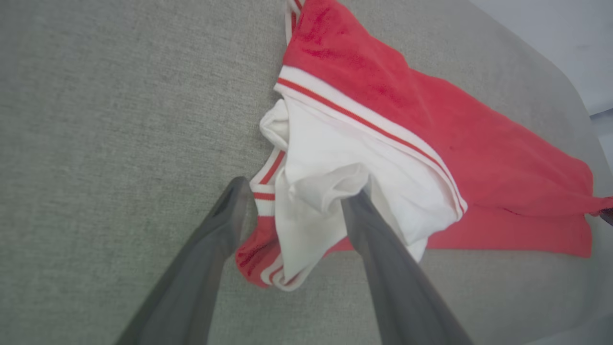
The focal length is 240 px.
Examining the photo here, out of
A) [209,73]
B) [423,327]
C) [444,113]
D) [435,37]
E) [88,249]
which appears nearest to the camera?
[423,327]

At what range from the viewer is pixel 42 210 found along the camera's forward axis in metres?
0.102

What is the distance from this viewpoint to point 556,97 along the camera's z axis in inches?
14.94

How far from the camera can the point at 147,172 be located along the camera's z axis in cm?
12.2

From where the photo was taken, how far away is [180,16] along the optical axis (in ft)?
0.492

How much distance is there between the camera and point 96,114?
4.69 inches

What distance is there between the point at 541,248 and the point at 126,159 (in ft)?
1.296

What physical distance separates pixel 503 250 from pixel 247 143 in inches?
10.59

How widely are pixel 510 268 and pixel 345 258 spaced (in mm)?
202

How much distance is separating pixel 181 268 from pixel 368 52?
0.524ft

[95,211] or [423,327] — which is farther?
[95,211]

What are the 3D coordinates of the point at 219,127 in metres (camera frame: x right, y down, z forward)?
(-0.051, -0.023, 0.141)

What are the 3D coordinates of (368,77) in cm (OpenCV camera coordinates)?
(4.3, -5.8, 15.7)

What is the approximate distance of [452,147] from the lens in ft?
0.683

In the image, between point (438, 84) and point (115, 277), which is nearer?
point (115, 277)

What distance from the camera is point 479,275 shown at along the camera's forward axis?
8.23 inches

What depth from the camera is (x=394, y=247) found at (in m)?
0.068
